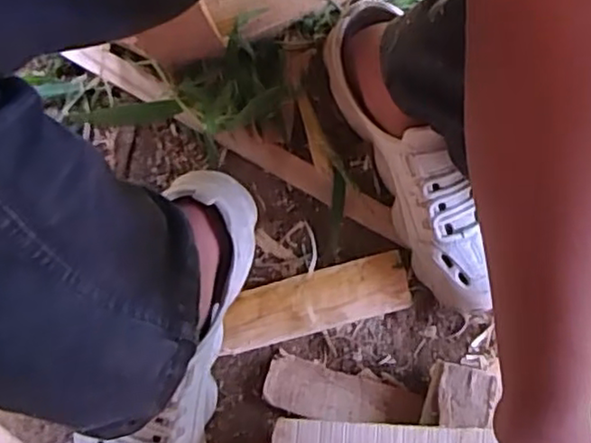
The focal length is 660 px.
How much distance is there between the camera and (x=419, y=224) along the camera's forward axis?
547 mm

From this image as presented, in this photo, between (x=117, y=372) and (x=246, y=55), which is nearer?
(x=117, y=372)

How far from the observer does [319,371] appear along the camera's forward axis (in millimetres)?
592

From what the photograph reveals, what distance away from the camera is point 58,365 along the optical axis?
0.341 meters

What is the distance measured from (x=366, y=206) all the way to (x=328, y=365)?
0.495ft

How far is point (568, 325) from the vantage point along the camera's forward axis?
310mm

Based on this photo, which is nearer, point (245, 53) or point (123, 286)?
point (123, 286)

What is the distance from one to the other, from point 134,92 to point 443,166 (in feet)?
0.981

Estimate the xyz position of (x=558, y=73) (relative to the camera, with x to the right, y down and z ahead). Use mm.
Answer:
(102, -57, 252)

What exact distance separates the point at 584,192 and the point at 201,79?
1.346ft

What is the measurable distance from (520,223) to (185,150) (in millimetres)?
398

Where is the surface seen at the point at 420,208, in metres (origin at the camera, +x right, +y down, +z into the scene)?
(0.104, -0.010, 0.540)

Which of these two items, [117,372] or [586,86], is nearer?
[586,86]

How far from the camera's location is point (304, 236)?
24.34 inches

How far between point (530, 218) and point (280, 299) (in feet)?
1.075

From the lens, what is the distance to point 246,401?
0.597 meters

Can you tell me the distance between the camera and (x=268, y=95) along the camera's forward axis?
2.032 feet

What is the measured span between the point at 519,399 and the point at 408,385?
0.804ft

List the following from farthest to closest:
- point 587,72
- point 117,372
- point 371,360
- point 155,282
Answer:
1. point 371,360
2. point 155,282
3. point 117,372
4. point 587,72

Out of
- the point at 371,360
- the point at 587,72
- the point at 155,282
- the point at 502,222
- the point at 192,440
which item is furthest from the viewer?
the point at 371,360

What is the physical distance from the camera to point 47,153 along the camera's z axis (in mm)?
310

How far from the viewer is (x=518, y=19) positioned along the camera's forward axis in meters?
0.253

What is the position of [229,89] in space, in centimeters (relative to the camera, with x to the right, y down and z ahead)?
(-5.6, -11.6, 60.6)
